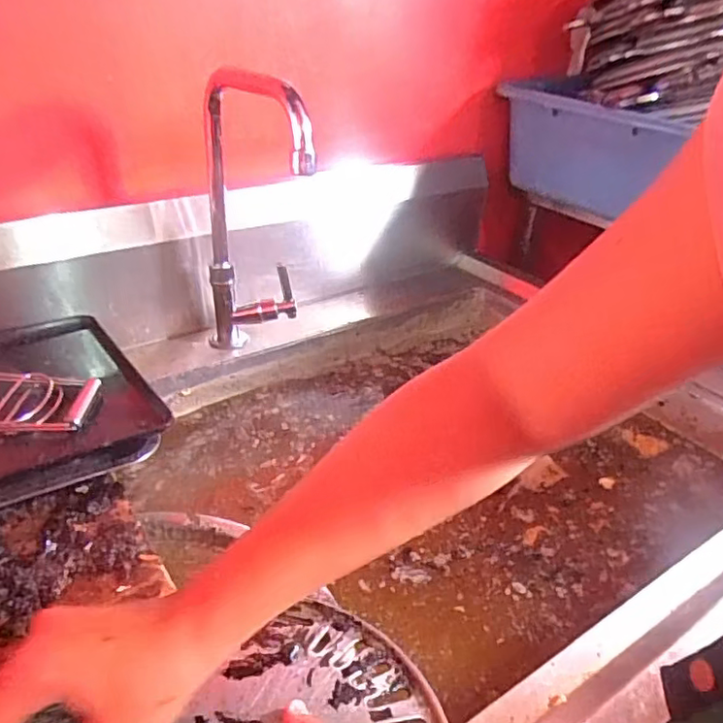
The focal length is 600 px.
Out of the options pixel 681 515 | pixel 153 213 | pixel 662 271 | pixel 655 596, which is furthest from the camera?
pixel 153 213

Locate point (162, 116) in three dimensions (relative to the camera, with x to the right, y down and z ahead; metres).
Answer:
(-0.244, -0.293, 0.768)

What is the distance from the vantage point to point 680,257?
0.825ft

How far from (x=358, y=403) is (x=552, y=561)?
12.82 inches

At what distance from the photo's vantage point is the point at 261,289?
0.83 m

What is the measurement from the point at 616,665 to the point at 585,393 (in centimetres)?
24.2

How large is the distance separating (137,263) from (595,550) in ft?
2.00

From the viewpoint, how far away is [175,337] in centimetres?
79.8

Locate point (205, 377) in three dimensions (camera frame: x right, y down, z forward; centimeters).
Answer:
(-19.6, 2.4, 74.9)

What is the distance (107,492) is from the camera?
48.7 cm

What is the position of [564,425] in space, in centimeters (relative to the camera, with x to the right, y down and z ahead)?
(9.9, 3.3, 29.2)

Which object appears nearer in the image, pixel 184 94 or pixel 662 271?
pixel 662 271

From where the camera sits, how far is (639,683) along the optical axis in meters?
0.38

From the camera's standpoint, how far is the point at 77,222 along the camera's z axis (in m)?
0.69

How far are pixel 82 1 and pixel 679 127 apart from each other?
73.5 cm

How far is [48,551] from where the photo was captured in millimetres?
427

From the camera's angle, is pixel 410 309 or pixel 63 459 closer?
pixel 63 459

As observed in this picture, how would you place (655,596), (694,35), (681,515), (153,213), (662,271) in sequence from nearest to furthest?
(662,271) → (655,596) → (681,515) → (153,213) → (694,35)

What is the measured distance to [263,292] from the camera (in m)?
0.84

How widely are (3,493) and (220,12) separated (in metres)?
0.61

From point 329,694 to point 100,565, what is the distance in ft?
0.66

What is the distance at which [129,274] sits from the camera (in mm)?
736

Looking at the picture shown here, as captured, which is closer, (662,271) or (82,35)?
(662,271)
